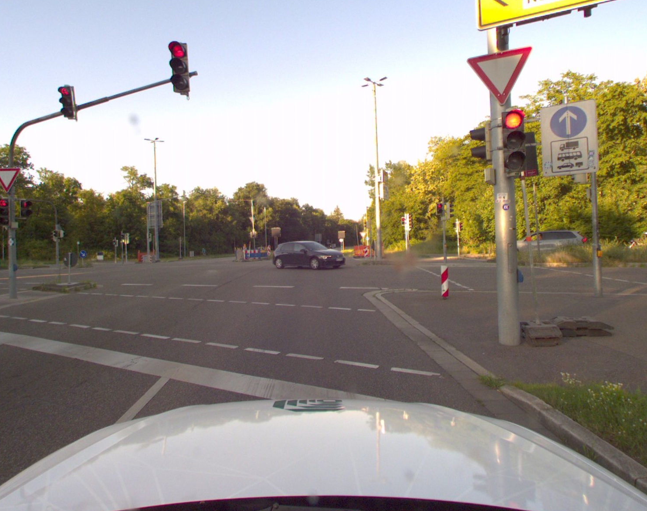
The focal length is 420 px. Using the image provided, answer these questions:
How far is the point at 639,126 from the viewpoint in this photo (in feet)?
143

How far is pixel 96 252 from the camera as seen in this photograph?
62132 millimetres

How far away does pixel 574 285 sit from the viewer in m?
12.3

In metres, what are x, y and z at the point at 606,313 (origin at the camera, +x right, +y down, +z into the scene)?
(4.97, 1.01, 7.84)

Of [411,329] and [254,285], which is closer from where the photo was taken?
[411,329]

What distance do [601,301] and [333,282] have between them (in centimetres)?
781

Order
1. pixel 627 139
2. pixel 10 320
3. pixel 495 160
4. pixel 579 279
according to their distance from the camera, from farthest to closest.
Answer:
pixel 627 139
pixel 579 279
pixel 10 320
pixel 495 160

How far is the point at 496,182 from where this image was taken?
6073 mm

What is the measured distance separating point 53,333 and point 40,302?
5.49 m

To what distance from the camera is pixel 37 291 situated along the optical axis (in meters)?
14.7

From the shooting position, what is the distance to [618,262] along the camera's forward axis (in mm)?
17133

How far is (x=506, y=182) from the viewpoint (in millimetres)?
6020

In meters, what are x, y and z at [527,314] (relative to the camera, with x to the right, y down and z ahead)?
(3.71, 1.06, 8.04)

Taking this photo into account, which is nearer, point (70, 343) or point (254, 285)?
point (70, 343)

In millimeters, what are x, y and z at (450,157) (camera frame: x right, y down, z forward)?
(15553, -12178, 53345)

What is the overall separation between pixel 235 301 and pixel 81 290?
301 inches

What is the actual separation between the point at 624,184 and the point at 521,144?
4447 cm

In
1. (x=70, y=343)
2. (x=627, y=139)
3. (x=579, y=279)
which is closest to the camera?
(x=70, y=343)

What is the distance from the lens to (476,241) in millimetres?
54309

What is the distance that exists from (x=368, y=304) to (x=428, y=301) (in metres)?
1.50

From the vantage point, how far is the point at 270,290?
12969 millimetres

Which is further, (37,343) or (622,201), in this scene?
(622,201)

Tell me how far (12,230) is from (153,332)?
7094 cm
